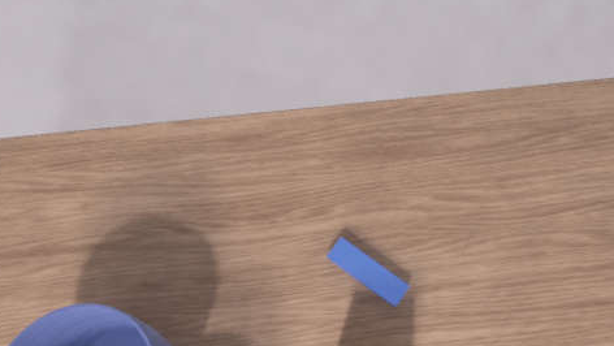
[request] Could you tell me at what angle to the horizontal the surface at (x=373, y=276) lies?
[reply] 0 degrees
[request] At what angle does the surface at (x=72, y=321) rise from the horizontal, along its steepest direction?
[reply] 82 degrees
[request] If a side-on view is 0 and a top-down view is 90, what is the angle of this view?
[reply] 68 degrees
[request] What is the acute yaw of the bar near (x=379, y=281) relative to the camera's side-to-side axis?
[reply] 38 degrees
